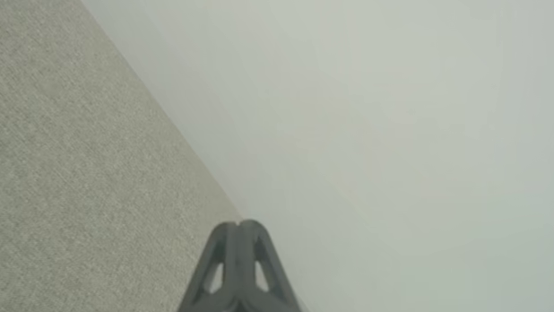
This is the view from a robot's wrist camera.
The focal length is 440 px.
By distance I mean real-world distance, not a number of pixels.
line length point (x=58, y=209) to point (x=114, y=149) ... 3.1 inches
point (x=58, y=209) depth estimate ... 8.6 inches
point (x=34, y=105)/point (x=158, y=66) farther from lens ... point (x=158, y=66)
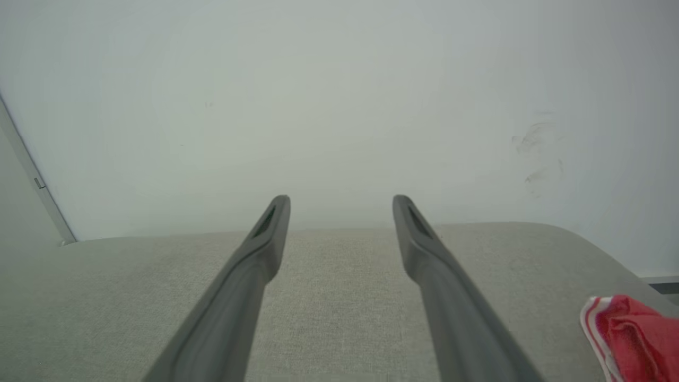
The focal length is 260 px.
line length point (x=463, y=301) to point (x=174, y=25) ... 29.6 inches
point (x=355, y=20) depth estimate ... 20.5 inches
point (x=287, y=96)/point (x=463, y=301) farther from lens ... point (x=287, y=96)
